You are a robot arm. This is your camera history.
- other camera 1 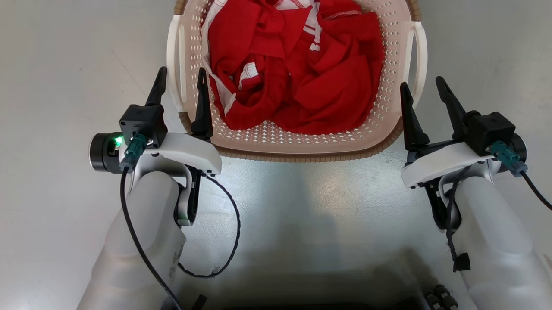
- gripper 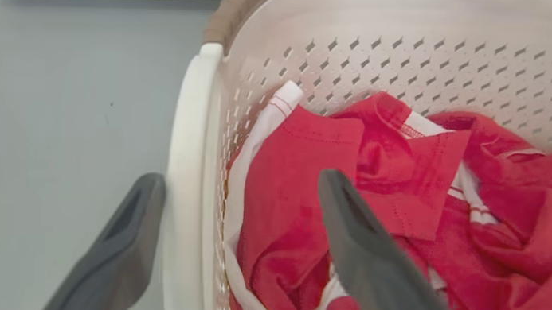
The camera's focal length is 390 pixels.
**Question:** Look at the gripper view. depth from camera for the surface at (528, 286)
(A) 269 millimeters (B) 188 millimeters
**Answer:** (B) 188 millimeters

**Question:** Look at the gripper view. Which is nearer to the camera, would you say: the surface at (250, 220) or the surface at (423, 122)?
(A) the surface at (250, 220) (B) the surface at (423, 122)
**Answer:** (A) the surface at (250, 220)

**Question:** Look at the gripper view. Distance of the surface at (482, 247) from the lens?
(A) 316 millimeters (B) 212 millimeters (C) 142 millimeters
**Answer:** (B) 212 millimeters

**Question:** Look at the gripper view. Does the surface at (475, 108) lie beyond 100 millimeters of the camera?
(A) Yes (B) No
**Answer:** (A) Yes

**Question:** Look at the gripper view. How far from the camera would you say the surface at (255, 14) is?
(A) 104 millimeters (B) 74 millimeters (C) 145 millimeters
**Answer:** (C) 145 millimeters

